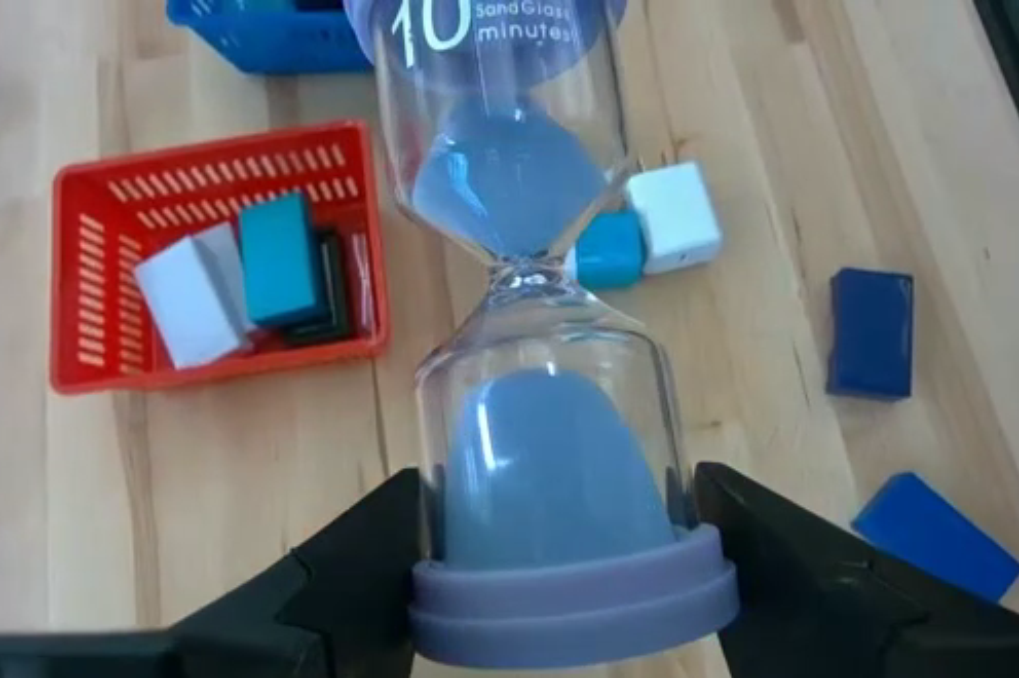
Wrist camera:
Q: At a constant speed, which of the sand timer or the pale white block @ column 668, row 196 would the camera reach later if heading straight for it?
A: the pale white block
Q: If this photo were printed as a transparency, would the pale white block @ column 668, row 196 appear on the right or left when viewed face-down?
A: left
